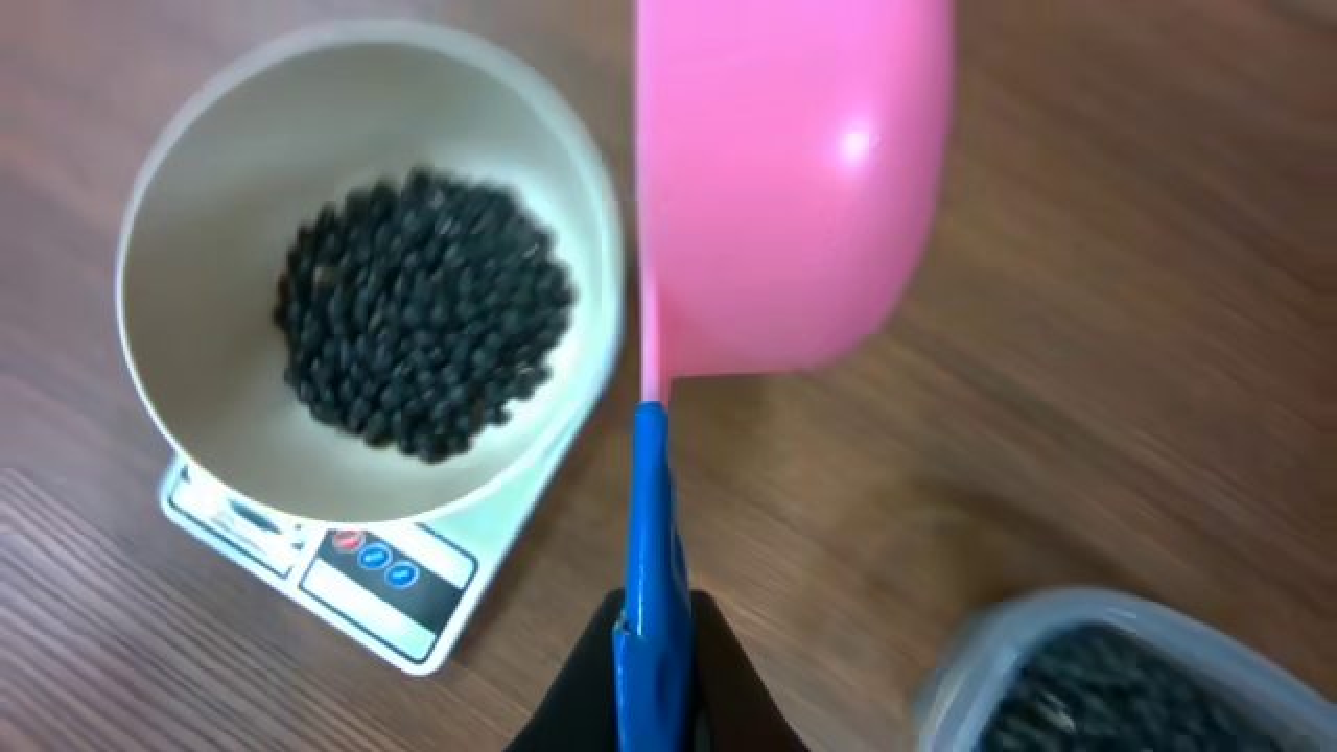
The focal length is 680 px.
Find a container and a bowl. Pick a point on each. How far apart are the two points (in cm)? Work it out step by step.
Container: at (1010, 633), depth: about 23.5 cm
Bowl: at (360, 101), depth: about 24.9 cm
Gap across the image: about 30.2 cm
Depth gap = 24.9 - 23.5 = 1.4 cm
Total distance = sqrt(gap across the image^2 + depth gap^2) = sqrt(30.2^2 + 1.4^2) = 30.2 cm
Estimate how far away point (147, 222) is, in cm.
22.9
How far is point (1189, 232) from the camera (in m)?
0.315
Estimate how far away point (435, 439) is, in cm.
27.3
